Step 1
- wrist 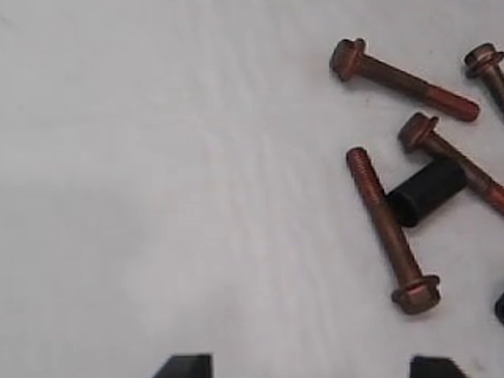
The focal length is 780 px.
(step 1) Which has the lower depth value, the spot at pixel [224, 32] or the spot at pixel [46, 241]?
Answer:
The spot at pixel [46, 241].
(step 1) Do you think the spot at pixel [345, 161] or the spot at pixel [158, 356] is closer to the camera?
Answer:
The spot at pixel [158, 356].
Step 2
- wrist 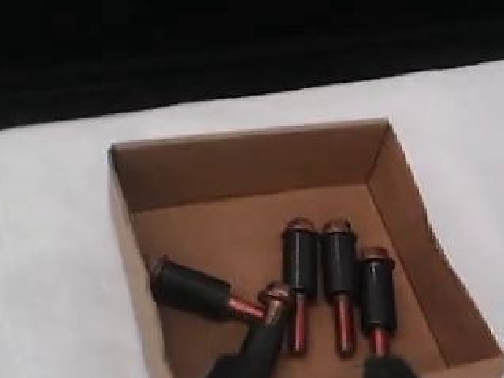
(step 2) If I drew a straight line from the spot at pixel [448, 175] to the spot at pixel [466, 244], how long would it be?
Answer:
2.2 inches.
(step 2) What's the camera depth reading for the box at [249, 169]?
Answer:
16.9 inches.
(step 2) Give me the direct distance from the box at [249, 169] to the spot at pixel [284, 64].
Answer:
4.0 inches.
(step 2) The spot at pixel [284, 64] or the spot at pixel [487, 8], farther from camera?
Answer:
The spot at pixel [487, 8].
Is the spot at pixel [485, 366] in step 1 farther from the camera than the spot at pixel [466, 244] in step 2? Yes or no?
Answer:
No.
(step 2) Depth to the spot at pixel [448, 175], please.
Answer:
19.4 inches.
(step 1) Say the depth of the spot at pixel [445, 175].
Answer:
12.9 inches.
